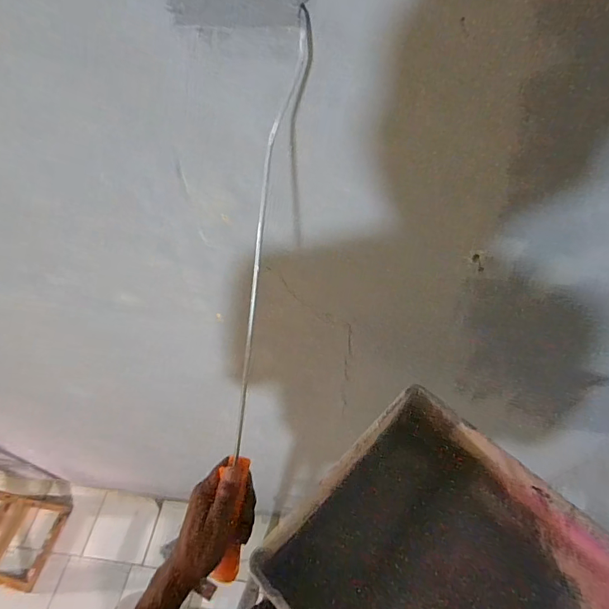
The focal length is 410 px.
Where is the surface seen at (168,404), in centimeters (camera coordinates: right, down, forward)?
(-75.5, 55.6, 229.7)

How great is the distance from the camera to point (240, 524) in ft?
1.440

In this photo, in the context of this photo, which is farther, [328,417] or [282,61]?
[328,417]

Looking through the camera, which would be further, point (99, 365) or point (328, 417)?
point (99, 365)

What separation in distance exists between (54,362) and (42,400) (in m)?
0.205

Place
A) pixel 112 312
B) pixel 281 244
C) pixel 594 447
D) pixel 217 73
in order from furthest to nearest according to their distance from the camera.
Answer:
pixel 112 312, pixel 594 447, pixel 281 244, pixel 217 73

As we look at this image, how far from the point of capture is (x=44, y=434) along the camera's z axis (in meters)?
2.164

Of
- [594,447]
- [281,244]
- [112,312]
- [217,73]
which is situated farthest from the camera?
[112,312]

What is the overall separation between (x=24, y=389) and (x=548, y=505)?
7.811 feet

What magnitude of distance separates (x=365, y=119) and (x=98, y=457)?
2.397 meters

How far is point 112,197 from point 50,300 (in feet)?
1.937

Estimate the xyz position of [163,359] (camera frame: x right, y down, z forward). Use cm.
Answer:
(-77.8, 30.6, 228.6)

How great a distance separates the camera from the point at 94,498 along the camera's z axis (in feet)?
7.439

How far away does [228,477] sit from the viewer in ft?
1.377

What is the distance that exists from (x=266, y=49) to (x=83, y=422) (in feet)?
7.593

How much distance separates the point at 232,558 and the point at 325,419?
1.814 ft

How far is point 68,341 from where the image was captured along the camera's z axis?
2117mm

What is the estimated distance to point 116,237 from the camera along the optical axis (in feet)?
6.632

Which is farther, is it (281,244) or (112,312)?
(112,312)

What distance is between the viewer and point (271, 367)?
0.962 meters

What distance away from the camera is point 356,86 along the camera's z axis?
0.419 metres

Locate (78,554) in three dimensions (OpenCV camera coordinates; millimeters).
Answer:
(-1182, 1312, 2172)

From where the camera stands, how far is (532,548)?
43.6 centimetres
